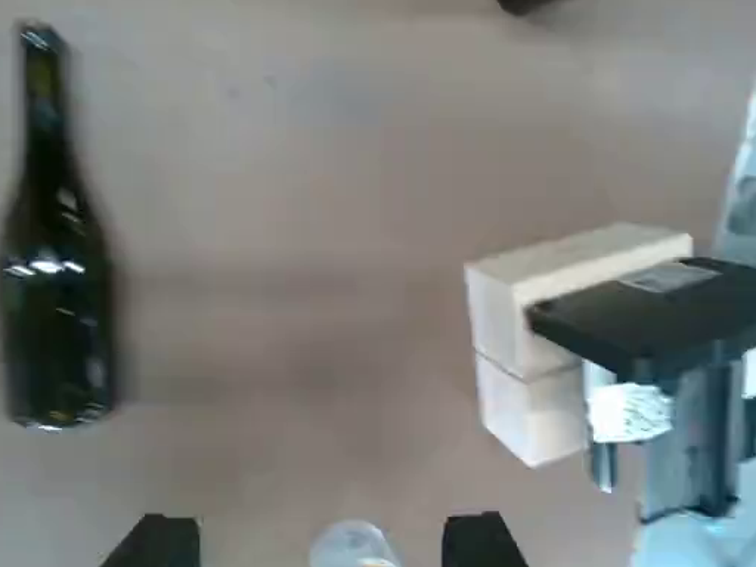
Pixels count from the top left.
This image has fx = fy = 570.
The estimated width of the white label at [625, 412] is 0.06m.
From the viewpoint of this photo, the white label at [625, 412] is 0.42m away.
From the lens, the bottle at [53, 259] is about 0.42m away.
